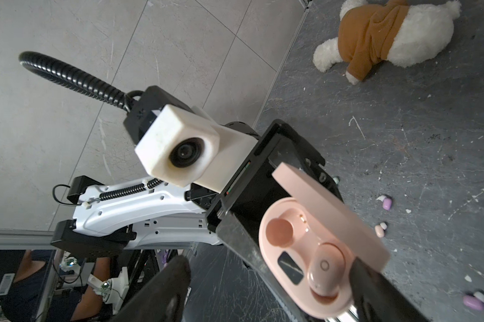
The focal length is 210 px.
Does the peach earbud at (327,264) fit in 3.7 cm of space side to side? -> yep
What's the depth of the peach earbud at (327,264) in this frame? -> ~9.8 cm
